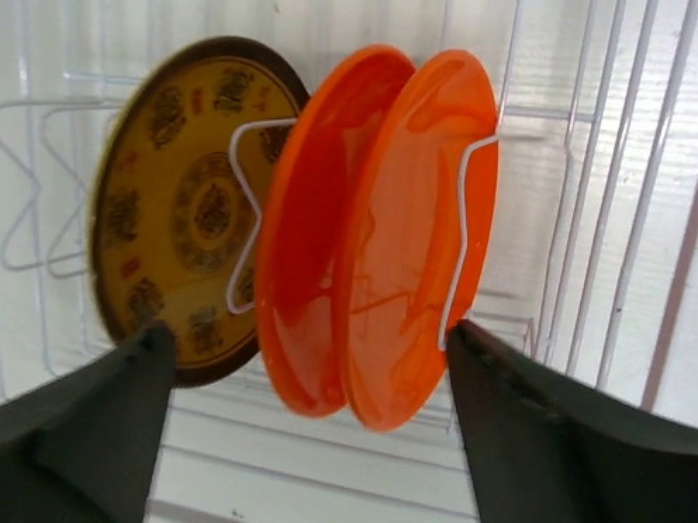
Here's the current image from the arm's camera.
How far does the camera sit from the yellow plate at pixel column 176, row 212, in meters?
0.223 meters
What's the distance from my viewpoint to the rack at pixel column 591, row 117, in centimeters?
27.2 centimeters
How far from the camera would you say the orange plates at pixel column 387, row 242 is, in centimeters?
18.5 centimeters
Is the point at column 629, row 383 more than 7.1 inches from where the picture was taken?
Yes
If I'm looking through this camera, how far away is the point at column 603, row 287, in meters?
0.294 meters
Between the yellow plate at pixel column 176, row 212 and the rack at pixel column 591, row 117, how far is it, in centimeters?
20.1 centimeters
